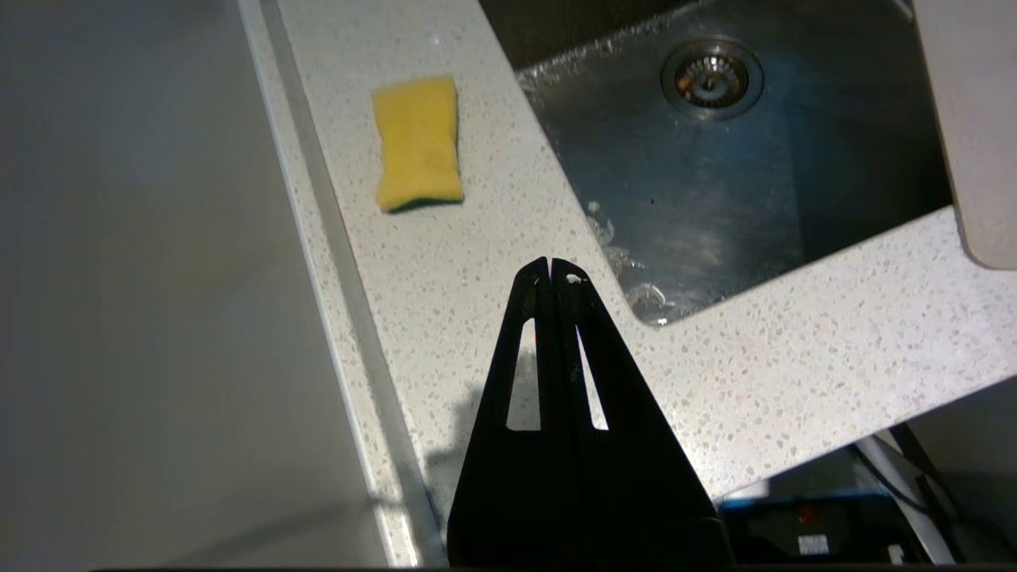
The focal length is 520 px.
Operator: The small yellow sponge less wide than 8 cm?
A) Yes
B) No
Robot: A) Yes
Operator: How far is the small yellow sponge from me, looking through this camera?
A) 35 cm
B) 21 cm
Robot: A) 35 cm
